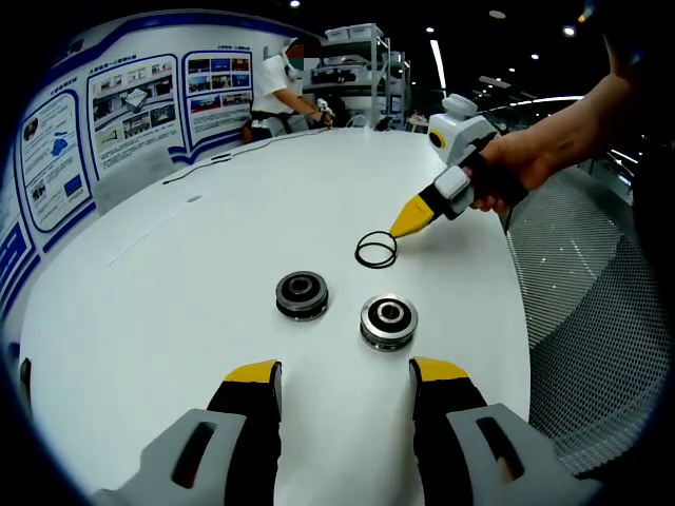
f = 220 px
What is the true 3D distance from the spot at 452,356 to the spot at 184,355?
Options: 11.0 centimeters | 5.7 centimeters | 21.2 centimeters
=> 21.2 centimeters
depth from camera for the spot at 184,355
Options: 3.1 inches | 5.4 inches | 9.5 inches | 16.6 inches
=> 5.4 inches
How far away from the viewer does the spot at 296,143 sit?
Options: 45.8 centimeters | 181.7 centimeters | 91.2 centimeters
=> 91.2 centimeters
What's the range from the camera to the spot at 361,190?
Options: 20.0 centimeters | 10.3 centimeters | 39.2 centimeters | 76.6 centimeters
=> 39.2 centimeters
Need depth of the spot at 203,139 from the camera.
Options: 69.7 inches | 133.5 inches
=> 69.7 inches
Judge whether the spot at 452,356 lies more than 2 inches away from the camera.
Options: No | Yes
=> Yes
